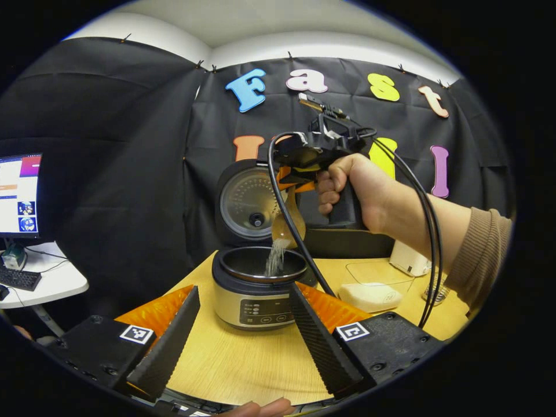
1. does the camera sit more than 33 cm from the spot at pixel (333, 100)
Answer in JSON.
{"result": true}
2. Does the rice cooker at pixel (259, 292) lie farther from the camera than the spot at pixel (367, 170)? Answer in JSON.
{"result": true}
3. Tell me the distance from the viewpoint to the spot at pixel (264, 108). Answer in cm. Answer in JSON.
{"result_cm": 80.2}
4. Compute the depth of the spot at pixel (95, 158) in camera coordinates. Answer in cm. Answer in JSON.
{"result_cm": 42.6}
5. How far from the camera would you say the spot at pixel (386, 270) is? Answer in cm. Answer in JSON.
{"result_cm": 61.6}
